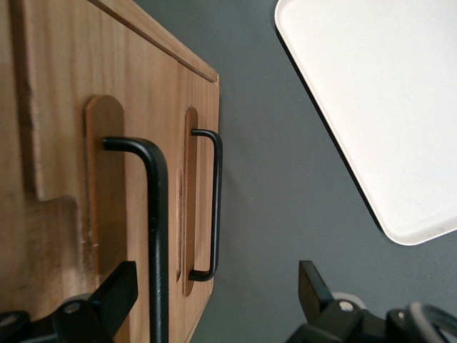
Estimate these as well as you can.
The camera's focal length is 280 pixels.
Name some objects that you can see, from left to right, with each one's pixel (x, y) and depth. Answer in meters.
wooden cabinet: [56, 56], 0.114 m
white tray: [382, 75], 0.358 m

